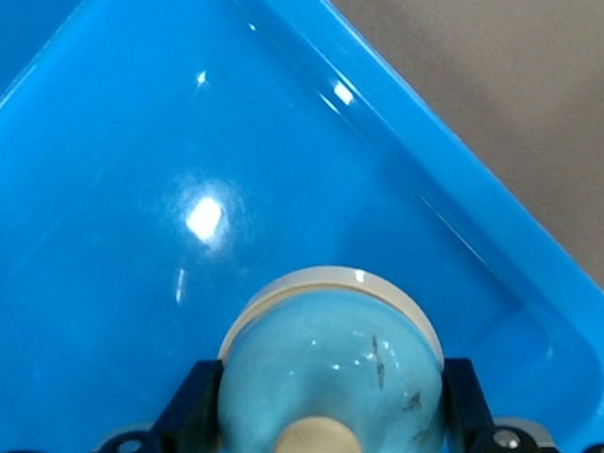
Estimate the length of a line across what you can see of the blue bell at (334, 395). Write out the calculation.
Actual size ≈ 5.4 cm
Edges: (219, 395), (442, 395)
Size in pixels = 442 − 219 = 223 px
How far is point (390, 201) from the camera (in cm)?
21.0
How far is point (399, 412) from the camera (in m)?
0.126
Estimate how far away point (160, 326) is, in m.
0.227
